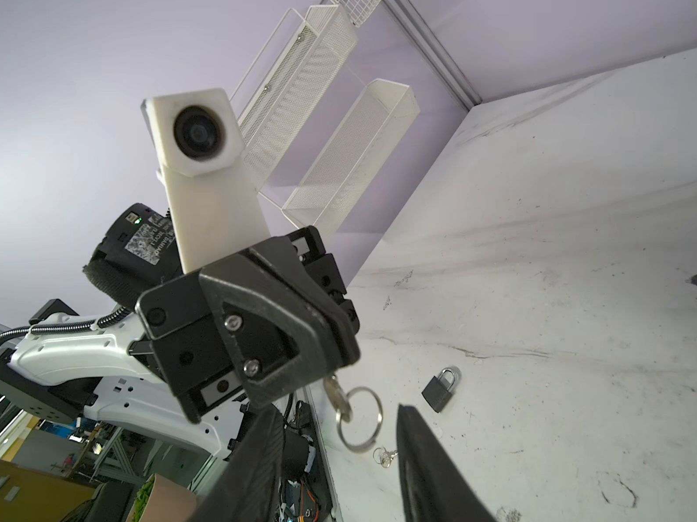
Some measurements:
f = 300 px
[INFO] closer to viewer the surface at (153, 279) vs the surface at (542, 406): the surface at (153, 279)
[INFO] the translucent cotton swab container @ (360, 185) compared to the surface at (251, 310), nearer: can't see any translucent cotton swab container
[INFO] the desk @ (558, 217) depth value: 38.8 cm
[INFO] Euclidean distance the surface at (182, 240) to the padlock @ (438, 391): 34.6 cm
